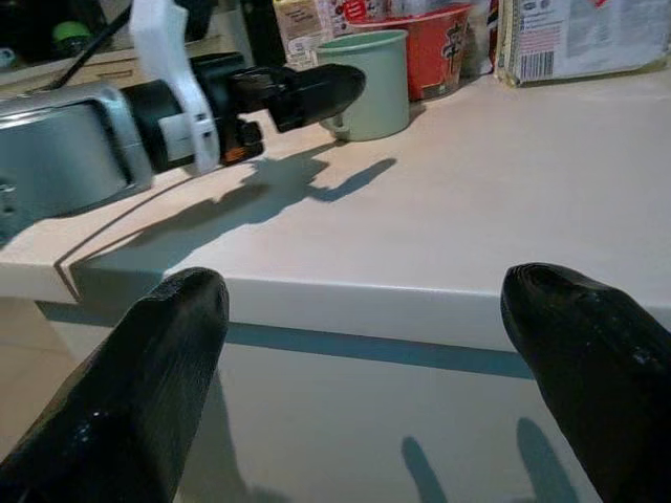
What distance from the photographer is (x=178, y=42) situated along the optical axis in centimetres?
22.5

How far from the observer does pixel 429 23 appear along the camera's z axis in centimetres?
41.1

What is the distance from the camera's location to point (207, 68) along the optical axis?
0.833 feet

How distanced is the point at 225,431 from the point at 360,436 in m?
0.13

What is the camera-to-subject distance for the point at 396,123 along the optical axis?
1.255 ft

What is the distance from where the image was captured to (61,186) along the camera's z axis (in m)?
0.20

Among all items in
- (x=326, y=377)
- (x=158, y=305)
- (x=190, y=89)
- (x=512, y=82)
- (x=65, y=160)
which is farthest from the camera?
(x=512, y=82)

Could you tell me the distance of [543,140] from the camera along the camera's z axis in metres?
0.32

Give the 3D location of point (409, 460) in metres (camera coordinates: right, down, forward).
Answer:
(0.052, 0.151, 0.301)

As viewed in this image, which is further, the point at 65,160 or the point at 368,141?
the point at 368,141

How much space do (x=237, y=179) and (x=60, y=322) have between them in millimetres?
176

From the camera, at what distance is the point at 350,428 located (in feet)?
0.98

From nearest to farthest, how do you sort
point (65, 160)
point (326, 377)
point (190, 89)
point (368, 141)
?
point (65, 160), point (190, 89), point (326, 377), point (368, 141)

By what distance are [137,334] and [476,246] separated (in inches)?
7.21

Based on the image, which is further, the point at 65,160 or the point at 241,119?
the point at 241,119

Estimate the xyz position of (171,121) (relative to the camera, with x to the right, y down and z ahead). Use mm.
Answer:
(-89, -69, 230)

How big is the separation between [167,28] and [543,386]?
0.763ft

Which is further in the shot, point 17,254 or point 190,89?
point 17,254

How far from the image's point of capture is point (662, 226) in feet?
0.68

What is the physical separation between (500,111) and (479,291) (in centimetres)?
26.2

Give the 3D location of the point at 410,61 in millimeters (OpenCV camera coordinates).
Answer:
(77, -191, 433)

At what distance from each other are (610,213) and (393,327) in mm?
131

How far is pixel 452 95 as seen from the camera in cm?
45.7
